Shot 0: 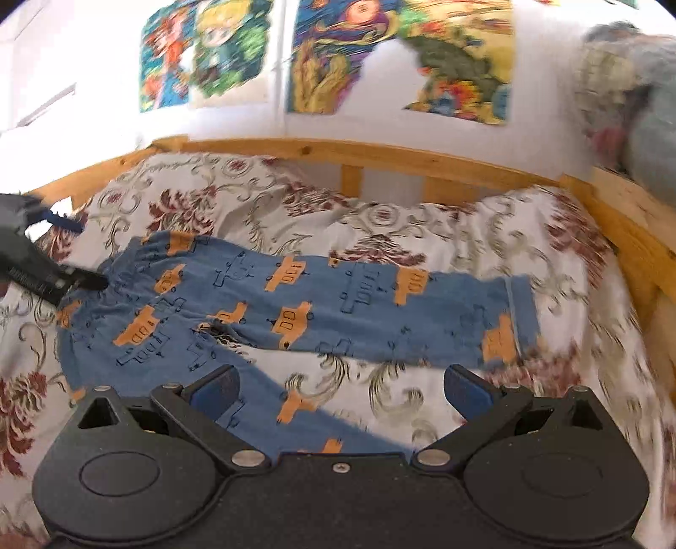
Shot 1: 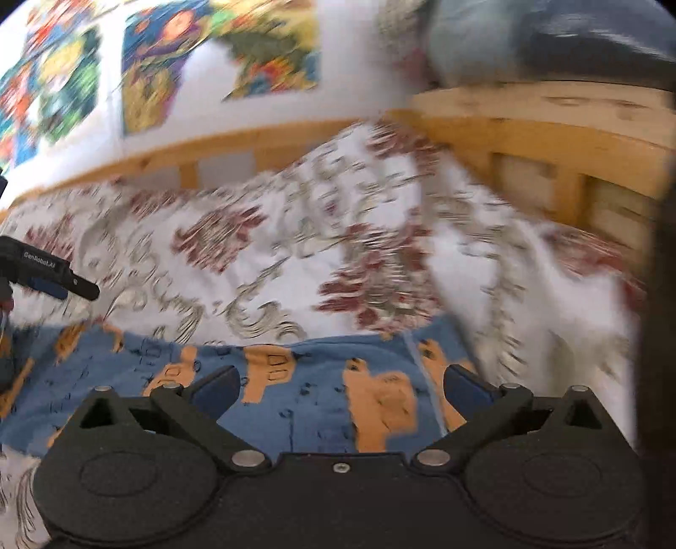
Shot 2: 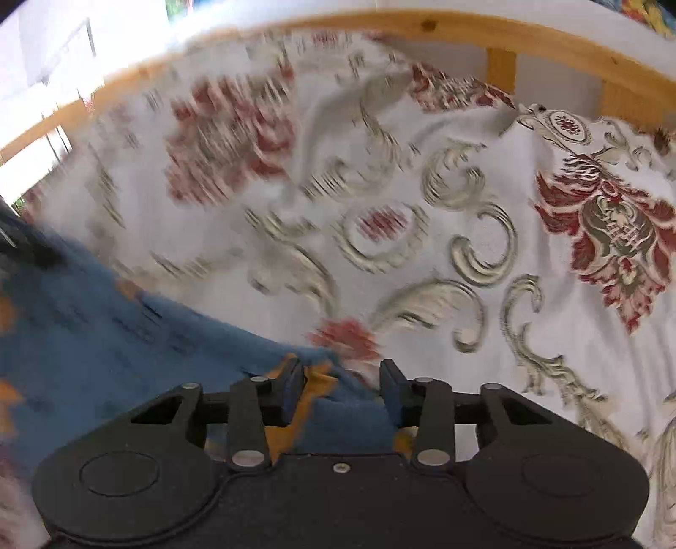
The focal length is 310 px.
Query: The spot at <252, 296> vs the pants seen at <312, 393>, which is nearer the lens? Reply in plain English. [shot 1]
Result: From the camera's viewpoint, the closer of the spot at <252, 296> and the pants seen at <312, 393> is the pants seen at <312, 393>.
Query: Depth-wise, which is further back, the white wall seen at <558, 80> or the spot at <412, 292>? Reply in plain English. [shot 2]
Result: Of the white wall seen at <558, 80> and the spot at <412, 292>, the camera is farther from the white wall seen at <558, 80>.
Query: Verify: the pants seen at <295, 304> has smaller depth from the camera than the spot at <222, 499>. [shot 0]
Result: No.
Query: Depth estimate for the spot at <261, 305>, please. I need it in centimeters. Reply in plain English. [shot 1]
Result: Seen from the camera, the spot at <261, 305> lies at a depth of 32.4 centimetres.
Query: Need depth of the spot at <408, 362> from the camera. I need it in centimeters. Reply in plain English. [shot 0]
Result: The distance from the camera to the spot at <408, 362> comes out to 36.1 centimetres.
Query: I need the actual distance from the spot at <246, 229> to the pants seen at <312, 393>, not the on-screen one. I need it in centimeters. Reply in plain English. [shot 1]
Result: The 3D distance between the spot at <246, 229> and the pants seen at <312, 393> comes to 31.5 centimetres.
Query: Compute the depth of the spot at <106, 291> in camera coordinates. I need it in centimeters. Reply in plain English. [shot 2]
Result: In camera coordinates, the spot at <106, 291> has a depth of 18.5 centimetres.
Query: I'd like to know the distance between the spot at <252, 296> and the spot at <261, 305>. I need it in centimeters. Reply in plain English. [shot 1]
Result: The direct distance between the spot at <252, 296> and the spot at <261, 305> works out to 3.0 centimetres.
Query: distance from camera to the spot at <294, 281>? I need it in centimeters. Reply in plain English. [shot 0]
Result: Along the camera's viewing axis, the spot at <294, 281> is 46.2 centimetres out.
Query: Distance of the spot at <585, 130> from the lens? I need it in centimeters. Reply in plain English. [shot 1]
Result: The camera sees the spot at <585, 130> at a depth of 24.0 centimetres.
